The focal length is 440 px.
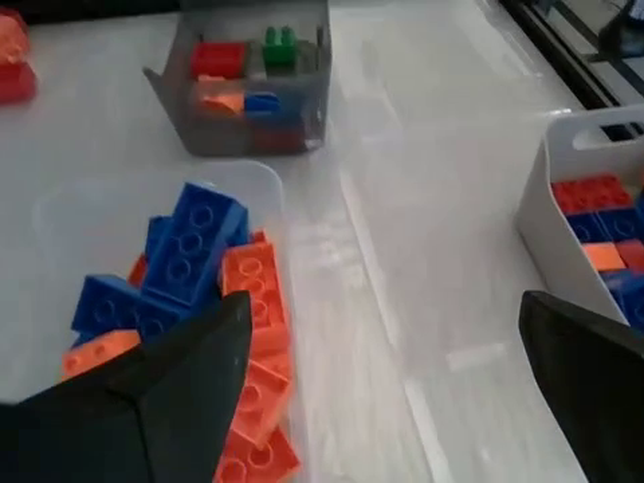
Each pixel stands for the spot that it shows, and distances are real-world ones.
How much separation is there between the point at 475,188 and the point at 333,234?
127 mm

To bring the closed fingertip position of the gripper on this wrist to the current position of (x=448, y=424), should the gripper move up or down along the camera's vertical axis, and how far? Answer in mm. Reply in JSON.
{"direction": "down", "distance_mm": 89}

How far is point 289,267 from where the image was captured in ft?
1.048

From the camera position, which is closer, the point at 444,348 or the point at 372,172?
the point at 444,348

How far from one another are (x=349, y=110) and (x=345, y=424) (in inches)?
11.30

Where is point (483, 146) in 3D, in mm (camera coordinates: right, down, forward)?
(146, -85, 385)

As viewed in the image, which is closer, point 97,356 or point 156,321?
point 97,356

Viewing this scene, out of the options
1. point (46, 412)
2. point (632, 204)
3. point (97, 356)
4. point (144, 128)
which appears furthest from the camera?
point (144, 128)

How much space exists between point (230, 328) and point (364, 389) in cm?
19.4

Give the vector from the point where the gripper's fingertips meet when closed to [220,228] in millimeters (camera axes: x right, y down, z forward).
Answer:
(-72, -26, 140)

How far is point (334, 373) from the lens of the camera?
0.893 ft

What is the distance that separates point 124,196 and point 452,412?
0.984 ft

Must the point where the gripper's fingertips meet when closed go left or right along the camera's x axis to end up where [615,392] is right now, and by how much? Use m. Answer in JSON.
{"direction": "right", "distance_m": 0.035}

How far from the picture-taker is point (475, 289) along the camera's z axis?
303 mm

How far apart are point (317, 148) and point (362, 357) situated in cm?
19.6

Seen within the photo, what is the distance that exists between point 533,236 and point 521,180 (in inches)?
2.96

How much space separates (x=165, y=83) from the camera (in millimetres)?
345

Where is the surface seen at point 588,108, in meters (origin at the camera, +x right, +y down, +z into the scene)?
(0.255, -0.128, 0.402)

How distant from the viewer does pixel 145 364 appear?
2.75 inches

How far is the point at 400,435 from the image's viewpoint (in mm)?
250

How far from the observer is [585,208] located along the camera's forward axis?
30.8 cm

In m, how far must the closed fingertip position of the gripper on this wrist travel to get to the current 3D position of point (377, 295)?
0.196

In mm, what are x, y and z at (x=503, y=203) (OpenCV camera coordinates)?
(147, -31, 346)

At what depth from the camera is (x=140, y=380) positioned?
2.55 inches

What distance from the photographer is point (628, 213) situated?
0.303 m

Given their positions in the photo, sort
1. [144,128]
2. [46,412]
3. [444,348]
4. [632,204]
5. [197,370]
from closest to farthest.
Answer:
[46,412]
[197,370]
[444,348]
[632,204]
[144,128]

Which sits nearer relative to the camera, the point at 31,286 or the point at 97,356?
the point at 97,356
